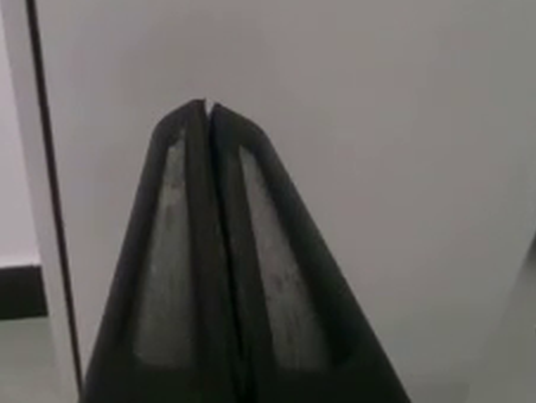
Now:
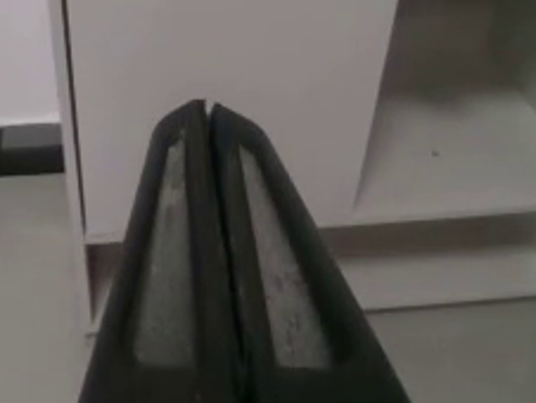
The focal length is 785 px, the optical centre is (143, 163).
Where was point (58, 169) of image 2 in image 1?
[43, 312]
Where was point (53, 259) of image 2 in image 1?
out of view
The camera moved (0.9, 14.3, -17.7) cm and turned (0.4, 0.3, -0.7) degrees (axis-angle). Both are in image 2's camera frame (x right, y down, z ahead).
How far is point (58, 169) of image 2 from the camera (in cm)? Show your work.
Match in image 1: (43, 312)
Lens distortion: small
Corrected for the turn = (43, 312) rotated by (-0.4, -0.3, 0.7) degrees = (37, 317)
Parallax in y = 317 - 169 = 148 px
Pixels from centre = 317 - 163 = 154 px
Depth = (focal length * move down - pixels from centre * move ahead) / parallax = (785 * 14.3 - 154 * (-17.7)) / 148 = (11225.5 - (-2725.8)) / 148 = 13951.3 / 148 = 94.3 cm
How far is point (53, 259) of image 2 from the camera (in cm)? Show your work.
Match in image 1: out of view, so can't triangulate
Depth by eye ~ 83.8 cm
